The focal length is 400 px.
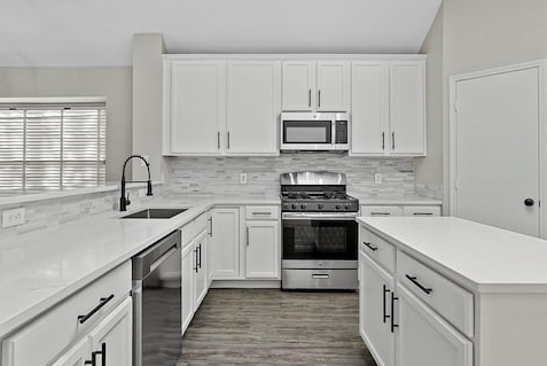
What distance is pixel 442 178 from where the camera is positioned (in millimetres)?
4255

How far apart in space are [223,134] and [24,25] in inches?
99.2

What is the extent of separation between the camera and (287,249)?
422cm

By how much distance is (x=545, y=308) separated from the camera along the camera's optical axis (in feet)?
4.09

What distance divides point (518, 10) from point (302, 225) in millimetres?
2781

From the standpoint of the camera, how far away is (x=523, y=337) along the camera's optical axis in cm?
125

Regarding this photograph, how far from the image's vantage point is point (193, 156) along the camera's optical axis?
186 inches

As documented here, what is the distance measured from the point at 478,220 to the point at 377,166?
138 cm

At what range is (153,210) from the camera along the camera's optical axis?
3413 mm

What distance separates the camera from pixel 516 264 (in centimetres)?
144

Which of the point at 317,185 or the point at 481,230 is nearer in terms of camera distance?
the point at 481,230

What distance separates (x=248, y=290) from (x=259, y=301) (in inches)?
14.7

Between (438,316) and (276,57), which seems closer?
(438,316)

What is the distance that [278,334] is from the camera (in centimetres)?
310

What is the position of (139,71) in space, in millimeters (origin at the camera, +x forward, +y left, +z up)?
(4466, 1511, 1253)

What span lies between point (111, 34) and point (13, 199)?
3278mm

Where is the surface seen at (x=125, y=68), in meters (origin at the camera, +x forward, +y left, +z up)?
(5.03, 1.88, 1.46)

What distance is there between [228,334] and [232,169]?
2262 mm

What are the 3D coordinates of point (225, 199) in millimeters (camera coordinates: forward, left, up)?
(4460, 535, -174)

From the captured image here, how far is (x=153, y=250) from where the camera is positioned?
189 centimetres

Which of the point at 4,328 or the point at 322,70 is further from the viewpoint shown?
the point at 322,70

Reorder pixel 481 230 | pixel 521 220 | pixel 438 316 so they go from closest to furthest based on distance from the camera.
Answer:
1. pixel 438 316
2. pixel 481 230
3. pixel 521 220

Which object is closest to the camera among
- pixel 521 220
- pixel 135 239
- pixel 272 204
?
pixel 135 239
